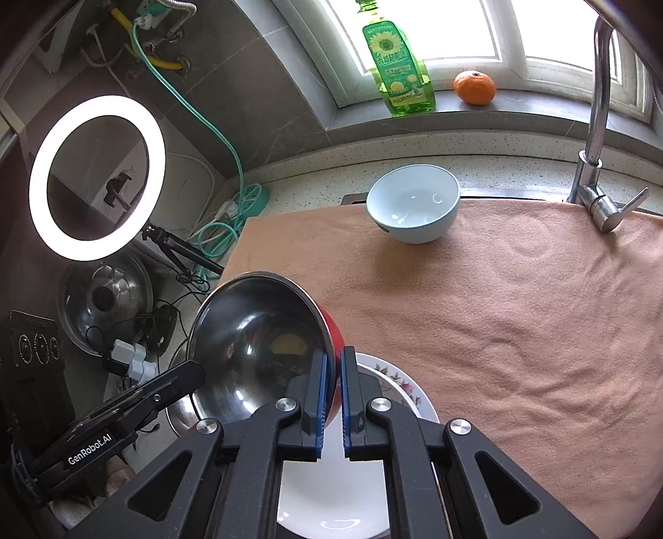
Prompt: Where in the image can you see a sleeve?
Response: I can't tell, because I don't see any sleeve.

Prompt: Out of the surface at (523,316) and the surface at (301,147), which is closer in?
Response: I'd say the surface at (523,316).

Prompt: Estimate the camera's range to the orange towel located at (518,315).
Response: Approximately 8.0 inches.

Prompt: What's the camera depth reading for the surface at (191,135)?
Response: Maybe 19.6 inches.

